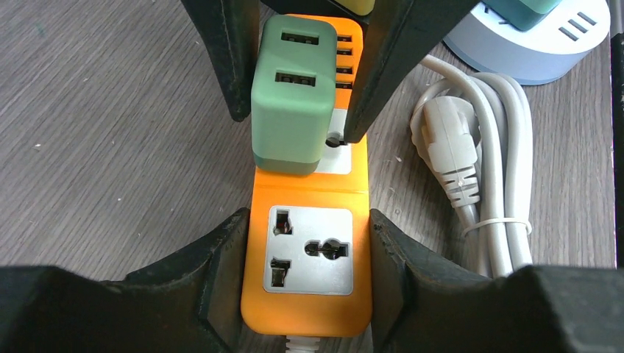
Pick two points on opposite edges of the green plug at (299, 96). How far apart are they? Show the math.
Actual size ≈ 2.4 cm
Opposite edges: (251, 89), (334, 101)
Size in the image = √((334 − 251)² + (101 − 89)²) = 84 px
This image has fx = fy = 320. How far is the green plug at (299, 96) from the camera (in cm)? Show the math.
Depth = focal length × actual size ÷ size in the image = 320 × 2.4 ÷ 84 = 9.1 cm
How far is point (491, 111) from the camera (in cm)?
14.8
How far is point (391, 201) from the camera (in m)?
0.17
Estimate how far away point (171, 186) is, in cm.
15.9
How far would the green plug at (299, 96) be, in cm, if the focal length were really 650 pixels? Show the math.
Depth = focal length × actual size ÷ size in the image = 650 × 2.4 ÷ 84 = 18.6 cm
